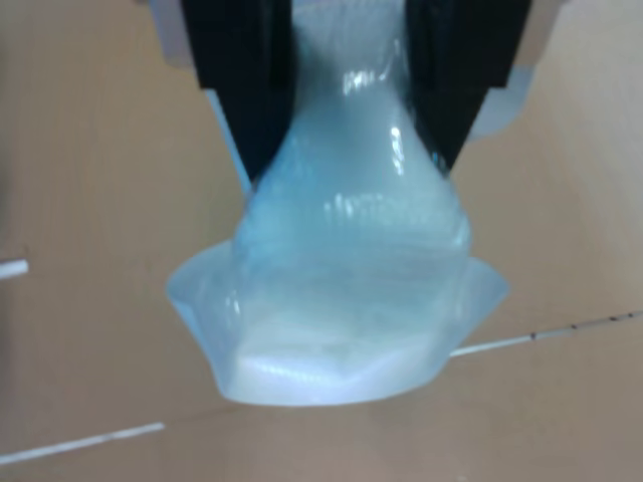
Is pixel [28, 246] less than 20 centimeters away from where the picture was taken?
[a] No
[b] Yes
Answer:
[a] No
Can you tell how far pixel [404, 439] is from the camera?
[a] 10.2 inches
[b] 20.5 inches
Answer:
[a] 10.2 inches
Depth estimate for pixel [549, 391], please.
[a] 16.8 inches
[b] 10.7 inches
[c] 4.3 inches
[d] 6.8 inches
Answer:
[b] 10.7 inches
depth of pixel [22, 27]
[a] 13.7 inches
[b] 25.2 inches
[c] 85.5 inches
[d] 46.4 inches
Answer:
[a] 13.7 inches
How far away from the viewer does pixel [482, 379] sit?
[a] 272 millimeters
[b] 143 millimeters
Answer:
[a] 272 millimeters
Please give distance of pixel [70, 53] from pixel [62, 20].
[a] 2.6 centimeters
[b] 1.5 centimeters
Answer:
[a] 2.6 centimeters
